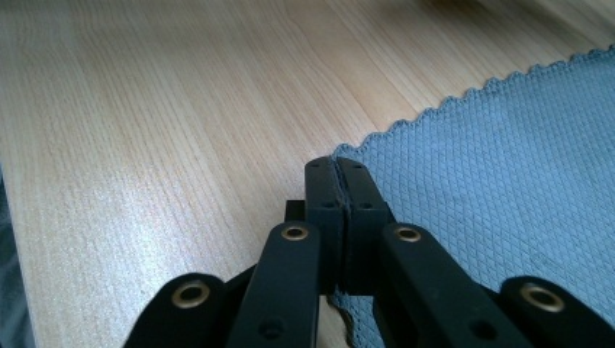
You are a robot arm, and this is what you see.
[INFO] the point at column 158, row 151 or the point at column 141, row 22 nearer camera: the point at column 158, row 151
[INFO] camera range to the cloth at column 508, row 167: 12.7cm
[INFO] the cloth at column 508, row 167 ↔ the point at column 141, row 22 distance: 17.0cm
